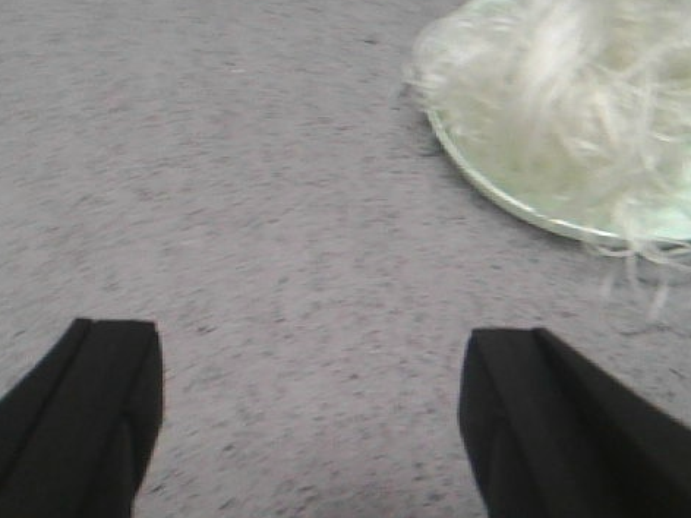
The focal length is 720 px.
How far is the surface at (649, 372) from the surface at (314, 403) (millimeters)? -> approximately 133 millimeters
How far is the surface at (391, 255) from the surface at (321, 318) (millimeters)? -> approximately 44 millimeters
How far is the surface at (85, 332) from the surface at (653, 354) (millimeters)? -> approximately 255 millimeters
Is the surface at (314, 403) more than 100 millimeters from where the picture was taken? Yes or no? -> yes
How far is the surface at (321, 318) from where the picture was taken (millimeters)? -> approximately 309 millimeters
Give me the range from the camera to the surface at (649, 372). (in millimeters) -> approximately 295 millimeters
